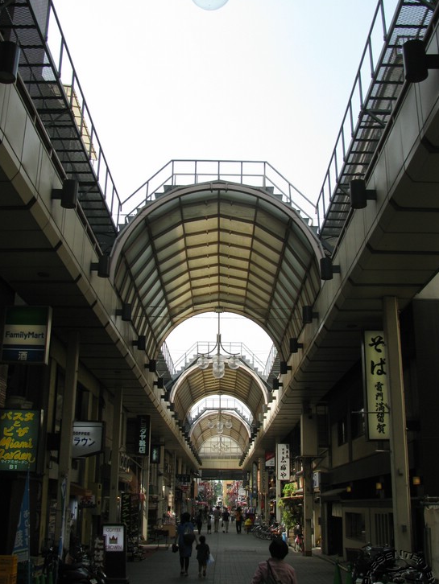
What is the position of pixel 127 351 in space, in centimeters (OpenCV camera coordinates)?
(-313, 202, 2157)

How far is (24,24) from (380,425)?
1223 centimetres

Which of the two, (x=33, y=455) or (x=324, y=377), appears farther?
(x=324, y=377)

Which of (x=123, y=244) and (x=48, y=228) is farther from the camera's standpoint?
(x=123, y=244)

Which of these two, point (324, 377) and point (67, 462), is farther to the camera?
point (324, 377)

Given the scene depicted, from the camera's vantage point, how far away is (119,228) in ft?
69.3

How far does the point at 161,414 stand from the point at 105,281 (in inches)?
687

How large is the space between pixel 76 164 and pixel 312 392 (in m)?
14.8

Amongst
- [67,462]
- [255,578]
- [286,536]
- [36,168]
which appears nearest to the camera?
[255,578]

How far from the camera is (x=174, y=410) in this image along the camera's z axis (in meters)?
45.2

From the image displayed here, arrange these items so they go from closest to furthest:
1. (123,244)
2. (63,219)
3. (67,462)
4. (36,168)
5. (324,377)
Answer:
(36,168) < (63,219) < (67,462) < (123,244) < (324,377)

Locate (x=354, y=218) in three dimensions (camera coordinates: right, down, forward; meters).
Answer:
(3.02, -1.65, 14.20)

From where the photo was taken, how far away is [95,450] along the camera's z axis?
19.4 metres

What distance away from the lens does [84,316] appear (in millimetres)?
16750

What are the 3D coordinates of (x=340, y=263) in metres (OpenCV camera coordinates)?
(3.06, -0.73, 16.09)

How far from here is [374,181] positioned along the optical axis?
12240 mm

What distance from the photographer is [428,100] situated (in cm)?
878

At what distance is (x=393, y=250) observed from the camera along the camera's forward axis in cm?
1263

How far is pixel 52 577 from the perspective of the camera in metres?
12.3

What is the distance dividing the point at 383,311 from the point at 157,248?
12.4 metres

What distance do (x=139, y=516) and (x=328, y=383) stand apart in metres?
16.6

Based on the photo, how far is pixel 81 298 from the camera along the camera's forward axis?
15360 mm

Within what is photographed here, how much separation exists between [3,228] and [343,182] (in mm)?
10042
